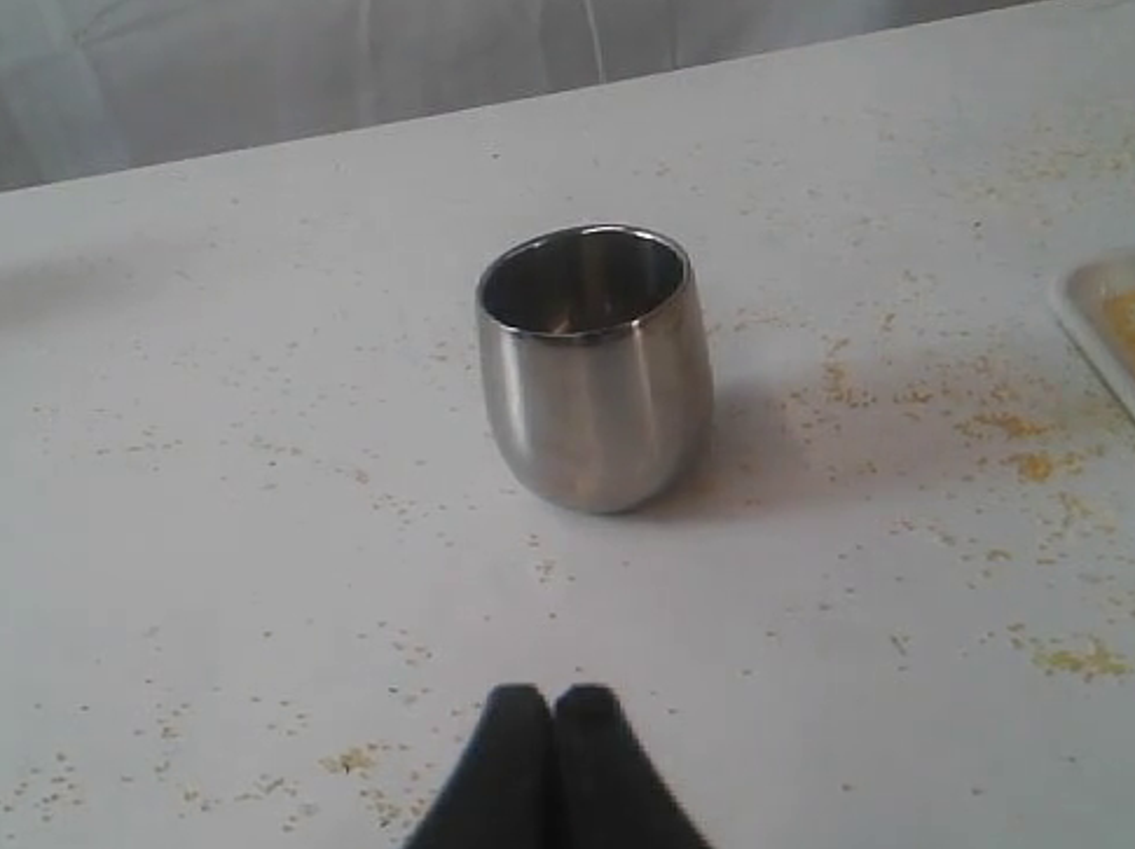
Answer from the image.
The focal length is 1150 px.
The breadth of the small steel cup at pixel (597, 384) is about 6.8 cm.
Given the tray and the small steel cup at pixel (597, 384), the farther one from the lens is the tray.
